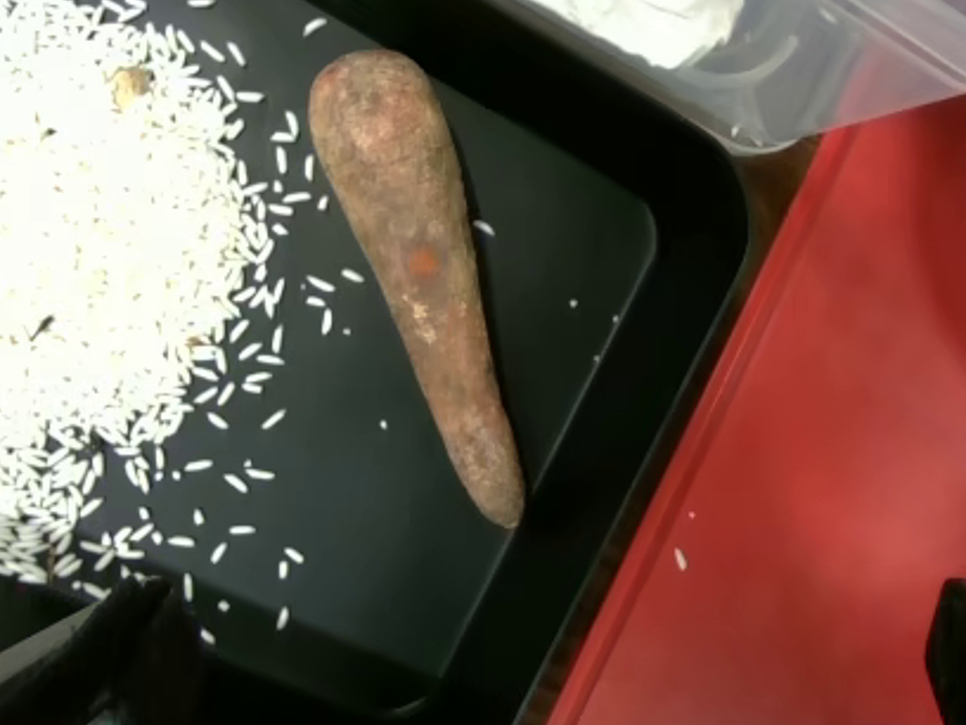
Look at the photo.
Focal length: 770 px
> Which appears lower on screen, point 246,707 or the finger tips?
In the shot, point 246,707 appears lower than the finger tips.
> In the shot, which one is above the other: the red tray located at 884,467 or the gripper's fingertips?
In the shot, the red tray located at 884,467 is above the gripper's fingertips.
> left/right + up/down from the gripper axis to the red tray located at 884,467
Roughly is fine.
Move the gripper 10 centimeters to the right and 7 centimeters down.
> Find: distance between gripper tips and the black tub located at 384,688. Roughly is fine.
The gap is 14 centimeters.
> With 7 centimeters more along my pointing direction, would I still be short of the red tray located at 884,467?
Yep.
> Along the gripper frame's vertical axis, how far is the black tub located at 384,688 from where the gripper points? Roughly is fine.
Go 11 centimeters down.
